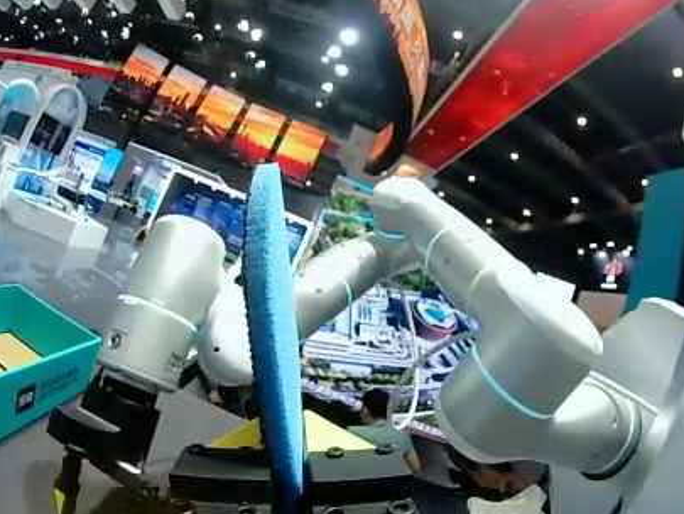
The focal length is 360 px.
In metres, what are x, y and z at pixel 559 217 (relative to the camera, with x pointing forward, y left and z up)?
(6.808, -4.819, 0.938)

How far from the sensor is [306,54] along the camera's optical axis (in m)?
5.555

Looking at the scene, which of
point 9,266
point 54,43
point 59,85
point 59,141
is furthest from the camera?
point 54,43

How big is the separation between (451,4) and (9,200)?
6.539 meters

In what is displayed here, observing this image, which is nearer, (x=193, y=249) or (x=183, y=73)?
(x=193, y=249)

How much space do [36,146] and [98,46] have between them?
356.7 cm

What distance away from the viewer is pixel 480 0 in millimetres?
3440

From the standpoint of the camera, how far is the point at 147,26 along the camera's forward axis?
5238 millimetres

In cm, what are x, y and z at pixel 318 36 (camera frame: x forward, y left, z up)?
(501.9, 29.0, 359.3)

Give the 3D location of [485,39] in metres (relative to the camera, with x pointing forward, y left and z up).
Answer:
(4.044, -2.072, 3.038)

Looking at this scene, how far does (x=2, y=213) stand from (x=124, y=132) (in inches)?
128.24

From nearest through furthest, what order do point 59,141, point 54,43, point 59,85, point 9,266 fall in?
point 9,266 → point 59,85 → point 59,141 → point 54,43

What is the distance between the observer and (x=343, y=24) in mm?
4560

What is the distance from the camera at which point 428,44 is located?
15.014 feet

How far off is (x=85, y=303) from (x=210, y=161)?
4.259 meters

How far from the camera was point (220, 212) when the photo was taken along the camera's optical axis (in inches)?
253.87

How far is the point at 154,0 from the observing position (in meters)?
4.492

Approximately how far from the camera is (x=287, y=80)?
6.509m

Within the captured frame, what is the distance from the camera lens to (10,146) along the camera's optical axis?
10.297 ft

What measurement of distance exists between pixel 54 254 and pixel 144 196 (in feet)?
9.155

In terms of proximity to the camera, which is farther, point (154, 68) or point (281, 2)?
point (154, 68)

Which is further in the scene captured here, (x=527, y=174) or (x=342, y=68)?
(x=527, y=174)

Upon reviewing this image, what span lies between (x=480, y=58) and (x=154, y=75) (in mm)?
6049
